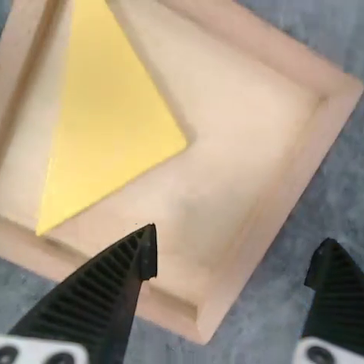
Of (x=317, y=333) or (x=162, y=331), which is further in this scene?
(x=162, y=331)

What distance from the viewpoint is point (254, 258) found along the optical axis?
5.55 inches

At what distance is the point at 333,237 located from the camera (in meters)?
0.15

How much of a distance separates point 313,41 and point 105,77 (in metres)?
0.08

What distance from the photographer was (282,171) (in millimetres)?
135

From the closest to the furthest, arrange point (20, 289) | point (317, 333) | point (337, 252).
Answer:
point (317, 333)
point (337, 252)
point (20, 289)

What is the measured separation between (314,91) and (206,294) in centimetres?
9.3

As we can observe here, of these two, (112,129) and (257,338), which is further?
(257,338)

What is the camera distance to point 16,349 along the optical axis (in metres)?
0.07

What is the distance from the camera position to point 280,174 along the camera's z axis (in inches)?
5.32

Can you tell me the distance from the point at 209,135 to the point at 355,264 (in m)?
0.07

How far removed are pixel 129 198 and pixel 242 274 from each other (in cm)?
5.6

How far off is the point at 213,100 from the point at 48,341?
9.5cm

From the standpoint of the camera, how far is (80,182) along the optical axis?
0.14 meters

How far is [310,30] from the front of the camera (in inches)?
5.01

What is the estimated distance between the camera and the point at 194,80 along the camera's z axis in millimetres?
127

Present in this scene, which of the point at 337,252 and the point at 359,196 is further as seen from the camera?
the point at 359,196

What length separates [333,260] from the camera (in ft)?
0.34

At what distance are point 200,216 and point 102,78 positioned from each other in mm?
66

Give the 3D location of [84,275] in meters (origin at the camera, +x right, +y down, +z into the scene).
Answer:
(-0.027, 0.026, 0.095)

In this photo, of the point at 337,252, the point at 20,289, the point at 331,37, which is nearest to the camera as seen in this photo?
the point at 337,252

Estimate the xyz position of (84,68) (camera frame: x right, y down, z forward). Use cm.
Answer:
(-3.5, -4.2, 12.5)

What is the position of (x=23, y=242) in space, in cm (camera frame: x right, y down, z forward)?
(-6.3, 2.4, 13.7)
